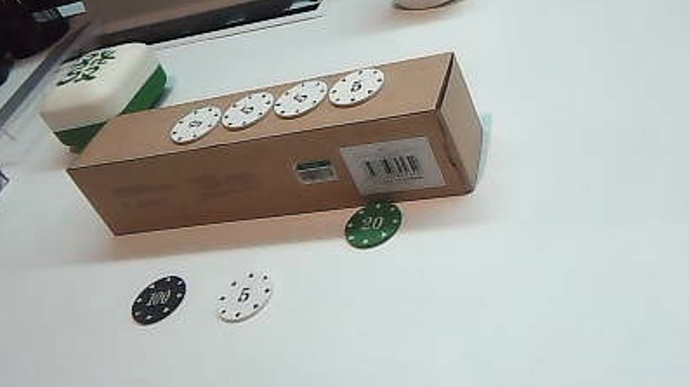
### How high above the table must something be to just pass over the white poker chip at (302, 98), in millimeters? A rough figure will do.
Approximately 69mm

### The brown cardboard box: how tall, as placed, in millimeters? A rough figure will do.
Approximately 67mm

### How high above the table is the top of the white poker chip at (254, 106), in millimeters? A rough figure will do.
Approximately 69mm

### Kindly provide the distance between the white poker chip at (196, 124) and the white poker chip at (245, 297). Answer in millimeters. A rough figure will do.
Approximately 133mm

